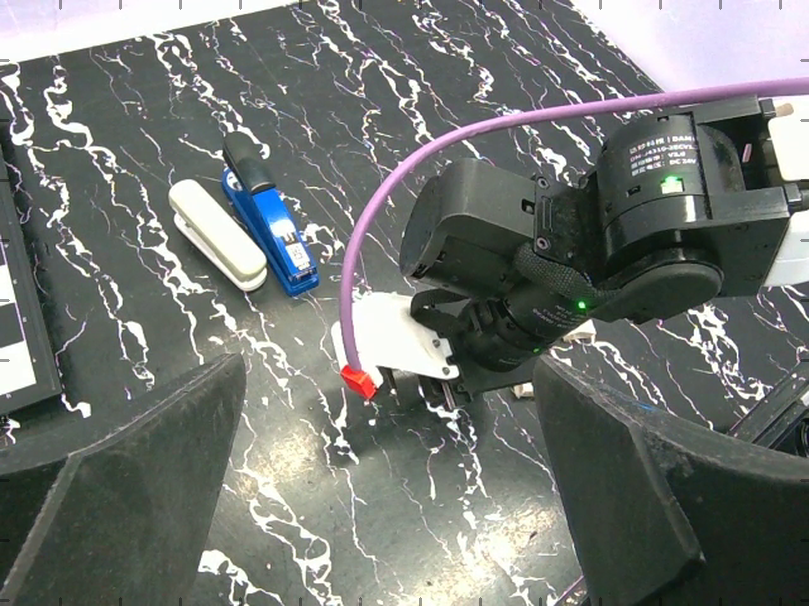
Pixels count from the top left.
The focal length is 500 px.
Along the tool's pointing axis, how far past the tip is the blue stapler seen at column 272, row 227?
9.7 inches
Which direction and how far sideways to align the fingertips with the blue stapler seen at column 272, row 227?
Left: 4.2 inches
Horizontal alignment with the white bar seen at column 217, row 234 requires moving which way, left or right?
Left
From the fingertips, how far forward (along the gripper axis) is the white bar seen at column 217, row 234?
9.1 inches
